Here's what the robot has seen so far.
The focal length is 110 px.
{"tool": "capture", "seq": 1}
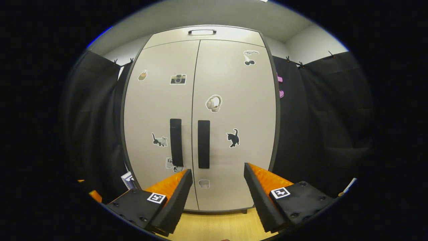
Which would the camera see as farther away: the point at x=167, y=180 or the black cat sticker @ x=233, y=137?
black cat sticker @ x=233, y=137
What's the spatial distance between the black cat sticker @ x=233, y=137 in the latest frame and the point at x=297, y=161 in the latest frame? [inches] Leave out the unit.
39.9
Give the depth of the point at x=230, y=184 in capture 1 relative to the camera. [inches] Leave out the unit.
12.6
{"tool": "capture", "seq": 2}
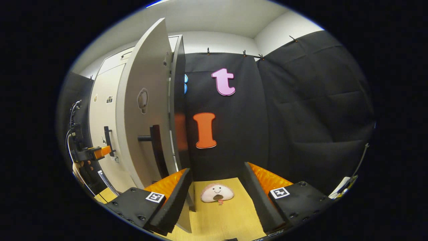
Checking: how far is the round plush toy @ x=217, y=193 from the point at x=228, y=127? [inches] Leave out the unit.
13.4
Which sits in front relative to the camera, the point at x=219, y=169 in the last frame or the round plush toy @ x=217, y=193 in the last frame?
round plush toy @ x=217, y=193 in the last frame
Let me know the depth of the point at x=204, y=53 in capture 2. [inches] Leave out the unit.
19.1
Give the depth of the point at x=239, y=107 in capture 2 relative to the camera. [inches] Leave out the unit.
20.6
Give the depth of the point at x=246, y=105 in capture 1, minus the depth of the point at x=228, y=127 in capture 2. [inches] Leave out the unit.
-7.9
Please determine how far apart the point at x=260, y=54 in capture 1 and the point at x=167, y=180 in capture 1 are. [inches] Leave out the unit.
18.6
